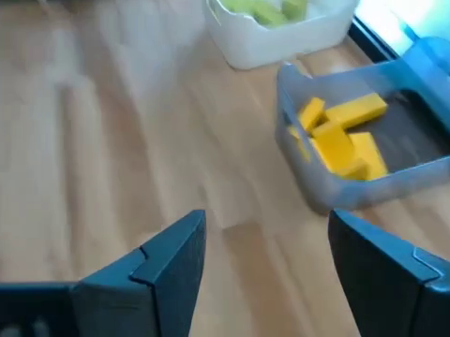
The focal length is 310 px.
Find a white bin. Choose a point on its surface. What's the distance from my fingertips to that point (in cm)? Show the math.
Where the fingertips would meet: at (271, 221), depth ≈ 10.9 cm
White bin: at (253, 45), depth ≈ 37.0 cm
Forward = object depth − fingertip depth = 37.0 − 10.9 = 26.1 cm
Right of the fingertips ≈ 0.4 cm
Down from the fingertips ≈ -17.0 cm
Distance = √(forward² + right² + down²) = √(26.1² + 0.4² + (-17.0)²) = 31.2 cm
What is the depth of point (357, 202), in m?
0.272
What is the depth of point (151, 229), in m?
0.283
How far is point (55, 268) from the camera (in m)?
0.259
